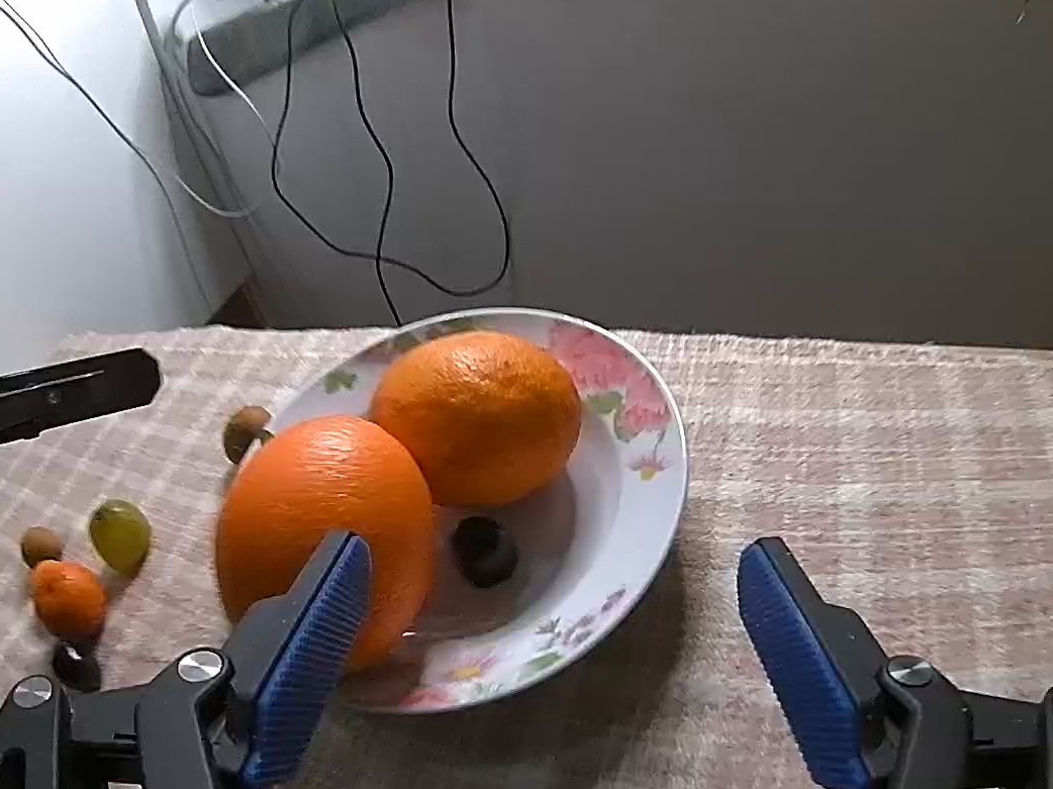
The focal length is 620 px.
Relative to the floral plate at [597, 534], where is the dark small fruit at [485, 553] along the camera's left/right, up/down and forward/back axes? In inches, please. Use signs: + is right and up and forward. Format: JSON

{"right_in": -1.5, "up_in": -0.2, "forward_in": -0.3}

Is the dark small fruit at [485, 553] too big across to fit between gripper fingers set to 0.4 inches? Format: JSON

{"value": true}

